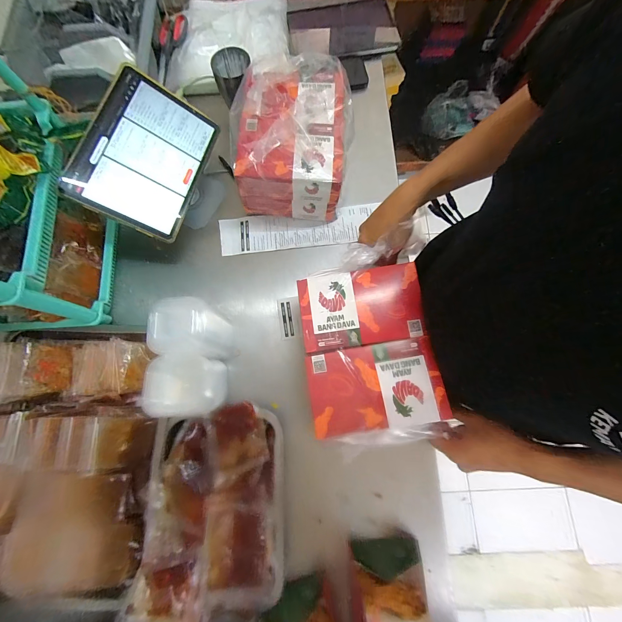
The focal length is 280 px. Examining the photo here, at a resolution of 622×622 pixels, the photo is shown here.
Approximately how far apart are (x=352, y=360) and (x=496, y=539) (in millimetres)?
1459

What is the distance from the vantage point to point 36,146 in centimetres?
38.1

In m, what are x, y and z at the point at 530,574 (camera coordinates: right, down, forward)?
(0.905, 1.085, 1.159)

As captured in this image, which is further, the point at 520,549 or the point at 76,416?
the point at 520,549

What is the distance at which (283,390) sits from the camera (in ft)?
1.74

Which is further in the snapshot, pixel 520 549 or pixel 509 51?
pixel 509 51

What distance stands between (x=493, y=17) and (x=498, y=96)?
0.45m

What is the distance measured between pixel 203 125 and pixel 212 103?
7.65 inches

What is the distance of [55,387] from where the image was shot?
440 mm

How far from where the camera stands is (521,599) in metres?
1.12

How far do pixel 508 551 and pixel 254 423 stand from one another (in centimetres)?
147.2

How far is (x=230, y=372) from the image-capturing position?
1.708 feet

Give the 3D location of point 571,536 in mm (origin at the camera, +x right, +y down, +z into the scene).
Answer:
(1116, 969, 1207)

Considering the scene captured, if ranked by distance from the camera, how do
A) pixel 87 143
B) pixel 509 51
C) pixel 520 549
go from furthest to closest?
pixel 509 51 > pixel 520 549 > pixel 87 143

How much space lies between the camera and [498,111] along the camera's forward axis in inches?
14.01

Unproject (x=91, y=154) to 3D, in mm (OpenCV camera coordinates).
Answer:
(-348, -248, 445)

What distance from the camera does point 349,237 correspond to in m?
0.56

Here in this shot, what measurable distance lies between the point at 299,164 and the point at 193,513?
0.53m

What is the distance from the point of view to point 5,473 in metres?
0.40

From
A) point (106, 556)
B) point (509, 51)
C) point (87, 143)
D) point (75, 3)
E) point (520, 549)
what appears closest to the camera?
point (106, 556)

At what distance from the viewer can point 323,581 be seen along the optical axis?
434mm

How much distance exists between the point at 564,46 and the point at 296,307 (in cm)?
189.8

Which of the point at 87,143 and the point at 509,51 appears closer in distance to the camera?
the point at 87,143
